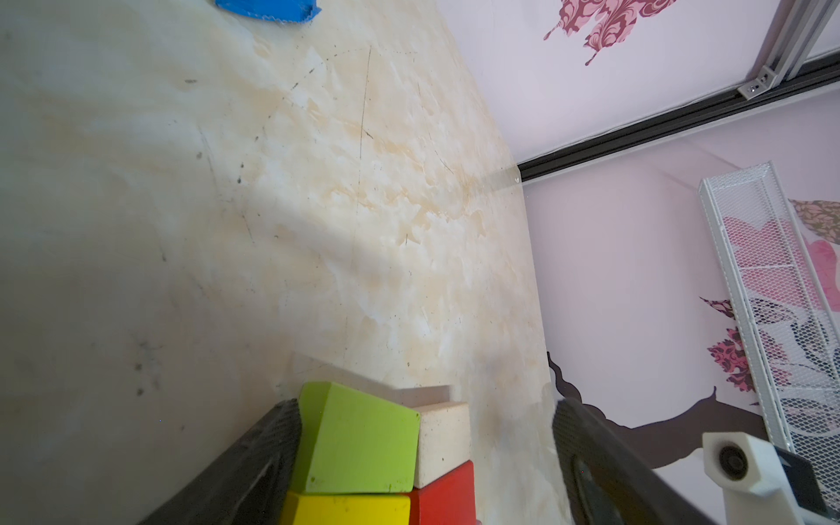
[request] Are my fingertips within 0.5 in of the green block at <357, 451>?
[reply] Nope.
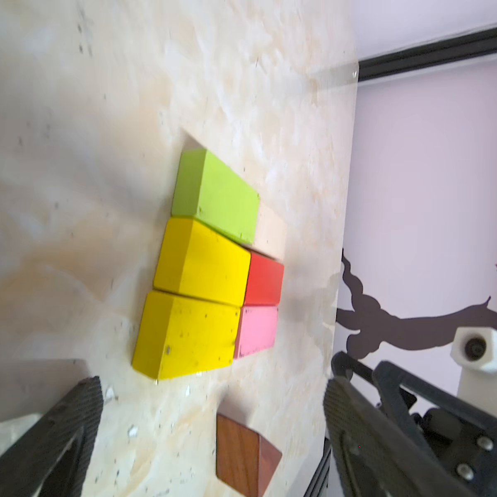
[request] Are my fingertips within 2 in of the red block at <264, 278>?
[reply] Nope.
